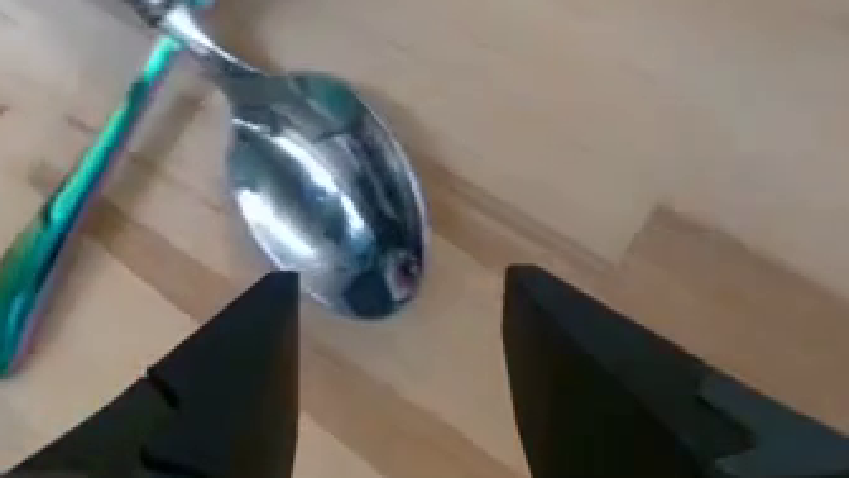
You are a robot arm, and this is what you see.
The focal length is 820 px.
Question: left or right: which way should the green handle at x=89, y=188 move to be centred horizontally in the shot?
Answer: right

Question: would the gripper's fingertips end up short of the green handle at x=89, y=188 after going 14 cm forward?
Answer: nope

